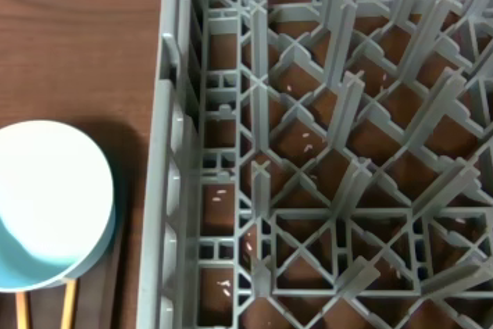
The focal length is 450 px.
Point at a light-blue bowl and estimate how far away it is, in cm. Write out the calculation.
Position in the image: (27, 199)
Endpoints: (11, 125), (38, 287)
Size in the image = sqrt((38 - 11)**2 + (287 - 125)**2) = 164 px
Real size ~ 11.2 cm
Distance from the camera = focal length * real size / size in the image = 450 * 11.2 / 164 = 30.7 cm
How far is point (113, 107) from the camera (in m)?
0.37
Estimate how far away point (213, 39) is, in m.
0.37
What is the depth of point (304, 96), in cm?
33.1
